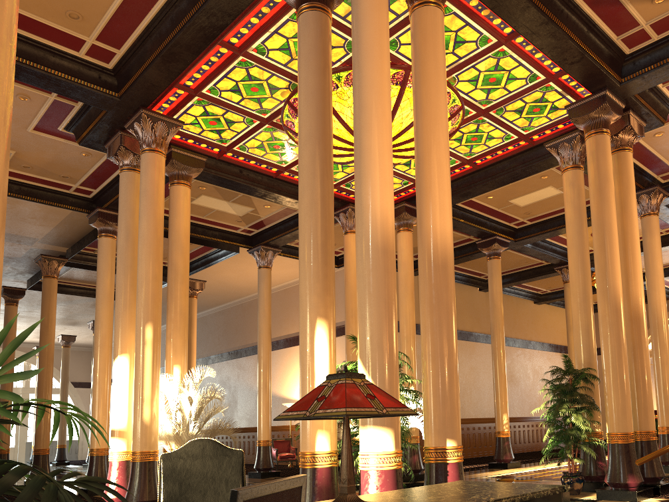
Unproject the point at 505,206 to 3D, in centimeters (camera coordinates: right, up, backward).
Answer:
(403, 105, -1379)

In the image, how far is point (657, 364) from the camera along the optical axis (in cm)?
1112

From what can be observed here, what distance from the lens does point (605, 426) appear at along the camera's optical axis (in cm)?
2376

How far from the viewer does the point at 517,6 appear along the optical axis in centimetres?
715

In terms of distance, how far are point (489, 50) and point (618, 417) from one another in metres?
5.37

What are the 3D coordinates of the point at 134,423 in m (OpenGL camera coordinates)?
(-2.79, -2.42, -8.10)

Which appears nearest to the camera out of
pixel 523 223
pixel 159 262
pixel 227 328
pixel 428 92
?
pixel 428 92

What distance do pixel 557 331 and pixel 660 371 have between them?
43.0 ft

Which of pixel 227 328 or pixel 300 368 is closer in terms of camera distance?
pixel 300 368

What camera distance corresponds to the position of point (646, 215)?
1203cm

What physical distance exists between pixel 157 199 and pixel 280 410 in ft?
40.3

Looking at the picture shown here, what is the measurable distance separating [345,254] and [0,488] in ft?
38.4

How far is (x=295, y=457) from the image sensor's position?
16.6 m

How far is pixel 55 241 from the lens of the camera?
1618 cm

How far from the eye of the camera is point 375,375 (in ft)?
15.3

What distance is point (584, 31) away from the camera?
7874mm

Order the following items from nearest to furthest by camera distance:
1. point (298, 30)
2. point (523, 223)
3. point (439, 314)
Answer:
point (439, 314) → point (298, 30) → point (523, 223)

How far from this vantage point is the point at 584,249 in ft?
31.0

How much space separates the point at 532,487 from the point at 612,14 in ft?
24.2

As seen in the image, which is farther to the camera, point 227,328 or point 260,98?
point 227,328

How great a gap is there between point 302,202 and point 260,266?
31.7 feet

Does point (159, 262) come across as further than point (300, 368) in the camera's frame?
Yes

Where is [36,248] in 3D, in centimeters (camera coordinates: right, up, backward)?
(-807, -1, -1668)
